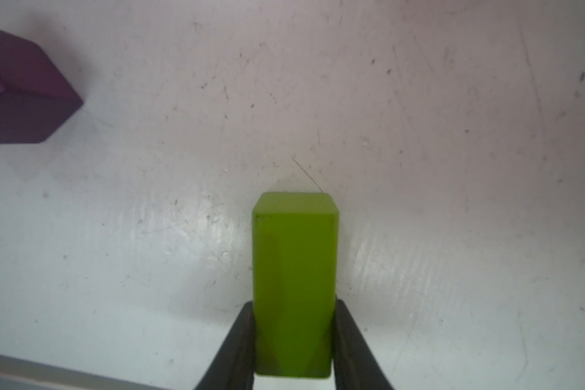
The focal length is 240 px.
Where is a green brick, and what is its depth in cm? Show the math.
Pixel: (294, 220)
Edge pixels: (253, 284), (334, 285)
Span in the image = √((334 - 253)² + (285 - 284)²) = 81 px
Physical span ≈ 2.8 cm
Depth = focal length · physical span / span in the image = 240 · 2.8 / 81 = 8.3 cm
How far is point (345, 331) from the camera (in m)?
0.076
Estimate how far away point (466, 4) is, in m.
0.096
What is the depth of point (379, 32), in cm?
9.8
